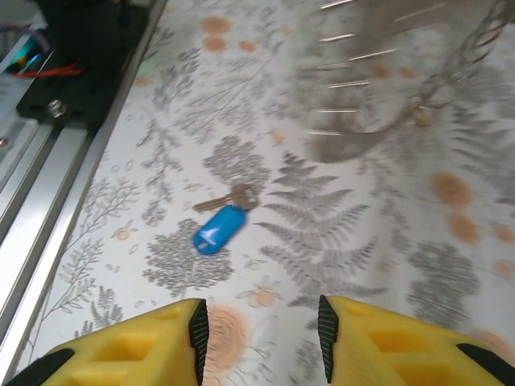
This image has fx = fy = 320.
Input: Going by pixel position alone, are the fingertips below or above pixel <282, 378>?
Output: Above.
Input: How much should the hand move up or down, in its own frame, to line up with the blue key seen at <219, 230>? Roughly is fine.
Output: 5 centimetres down.
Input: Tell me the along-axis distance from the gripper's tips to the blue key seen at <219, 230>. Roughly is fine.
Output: 13 centimetres forward.
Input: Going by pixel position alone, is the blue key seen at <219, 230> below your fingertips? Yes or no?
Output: No.
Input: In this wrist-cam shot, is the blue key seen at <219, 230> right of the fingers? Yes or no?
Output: No.
